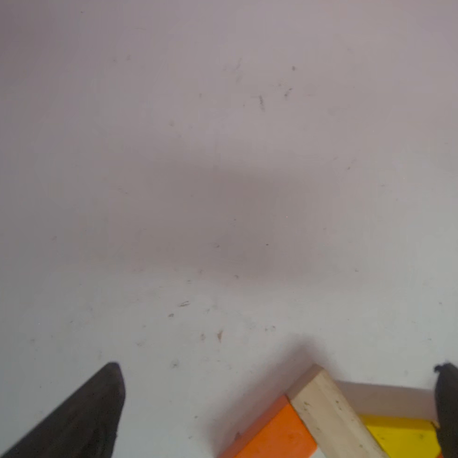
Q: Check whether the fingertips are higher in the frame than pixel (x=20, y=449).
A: Yes
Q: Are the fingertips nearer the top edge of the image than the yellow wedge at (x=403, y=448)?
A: Yes
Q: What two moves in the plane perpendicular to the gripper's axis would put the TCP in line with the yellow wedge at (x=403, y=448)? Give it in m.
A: Right by 0.079 metres, then down by 0.122 metres
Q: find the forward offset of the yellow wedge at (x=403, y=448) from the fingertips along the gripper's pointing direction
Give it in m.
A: Approx. 0.045 metres
